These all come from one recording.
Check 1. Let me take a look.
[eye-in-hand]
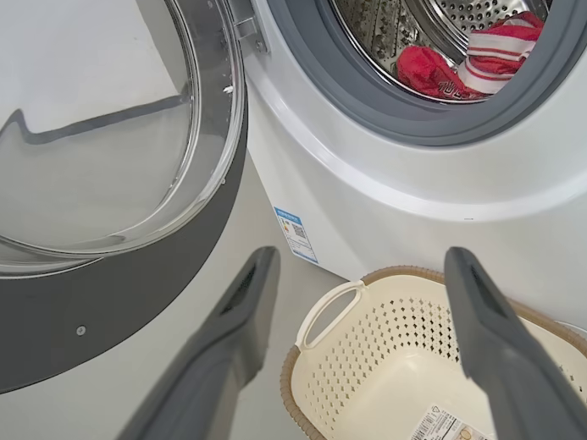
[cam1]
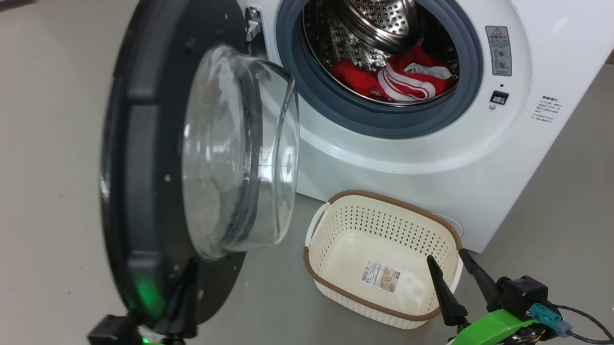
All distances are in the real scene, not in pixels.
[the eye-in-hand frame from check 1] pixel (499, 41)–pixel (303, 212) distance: 37.5 cm
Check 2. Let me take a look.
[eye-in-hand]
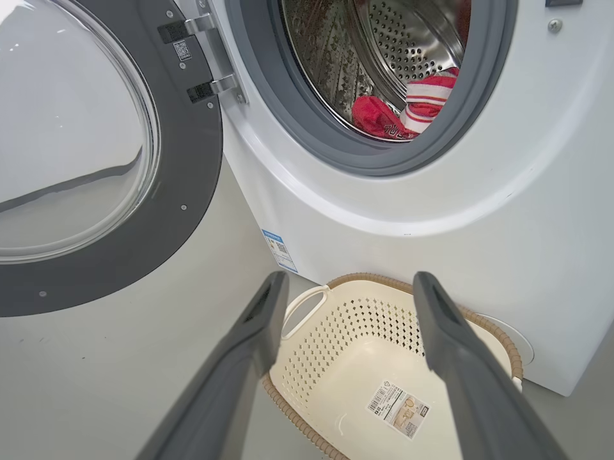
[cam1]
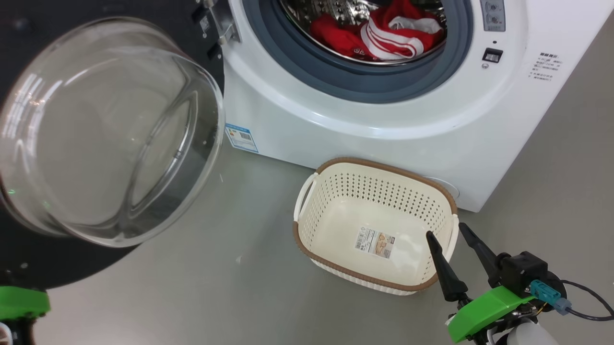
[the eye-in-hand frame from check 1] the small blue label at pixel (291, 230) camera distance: 74.1 cm
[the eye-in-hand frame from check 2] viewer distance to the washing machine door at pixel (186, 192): 50.8 cm
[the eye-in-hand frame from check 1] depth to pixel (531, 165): 34.4 cm
